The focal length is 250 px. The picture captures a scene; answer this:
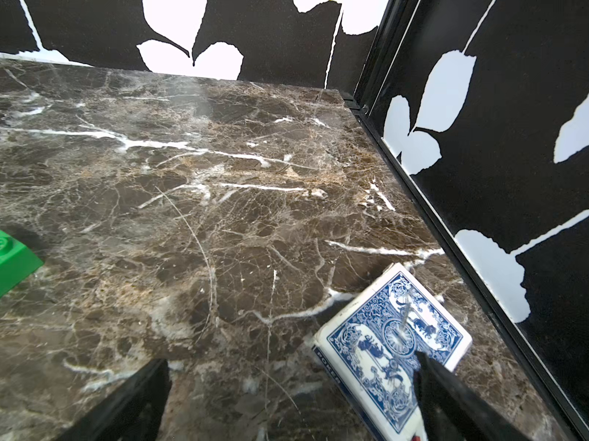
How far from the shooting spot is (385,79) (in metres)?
0.430

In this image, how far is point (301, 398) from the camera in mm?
143

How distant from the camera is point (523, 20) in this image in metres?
0.253

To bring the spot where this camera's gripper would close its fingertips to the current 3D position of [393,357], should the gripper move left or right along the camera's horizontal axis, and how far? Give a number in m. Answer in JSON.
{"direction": "right", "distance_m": 0.061}

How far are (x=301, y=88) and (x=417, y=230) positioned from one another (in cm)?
27.1

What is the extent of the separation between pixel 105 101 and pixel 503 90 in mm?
432

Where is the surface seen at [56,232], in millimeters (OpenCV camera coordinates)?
(-169, 8, 172)

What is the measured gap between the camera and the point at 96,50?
32.9cm

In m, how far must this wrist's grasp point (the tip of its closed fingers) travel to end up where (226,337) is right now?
0.075

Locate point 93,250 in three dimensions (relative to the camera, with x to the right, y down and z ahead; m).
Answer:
(-0.141, 0.019, 0.170)

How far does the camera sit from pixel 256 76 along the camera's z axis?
40.4cm

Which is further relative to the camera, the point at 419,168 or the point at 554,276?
the point at 419,168

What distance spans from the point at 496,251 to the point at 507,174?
3.10 inches

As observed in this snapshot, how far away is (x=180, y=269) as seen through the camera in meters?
0.174

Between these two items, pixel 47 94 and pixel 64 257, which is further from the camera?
pixel 47 94

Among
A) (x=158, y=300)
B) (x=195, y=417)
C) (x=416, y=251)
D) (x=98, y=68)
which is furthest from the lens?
(x=98, y=68)

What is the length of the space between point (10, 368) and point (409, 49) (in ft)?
1.692

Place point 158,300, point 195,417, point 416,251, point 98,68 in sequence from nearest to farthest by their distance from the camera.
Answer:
point 195,417
point 158,300
point 416,251
point 98,68

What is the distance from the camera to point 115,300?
153 mm

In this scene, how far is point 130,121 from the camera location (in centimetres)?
26.0

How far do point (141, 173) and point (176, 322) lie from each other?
136 millimetres

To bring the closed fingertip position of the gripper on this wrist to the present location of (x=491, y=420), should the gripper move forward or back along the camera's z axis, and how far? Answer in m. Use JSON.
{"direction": "back", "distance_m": 0.031}

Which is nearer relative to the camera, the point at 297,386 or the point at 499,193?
the point at 297,386

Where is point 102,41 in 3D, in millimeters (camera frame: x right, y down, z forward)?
(-253, -219, 325)

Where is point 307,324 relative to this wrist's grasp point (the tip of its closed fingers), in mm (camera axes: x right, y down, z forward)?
(10, 14, 76)

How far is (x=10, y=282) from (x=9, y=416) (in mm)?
69

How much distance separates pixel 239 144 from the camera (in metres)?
0.274
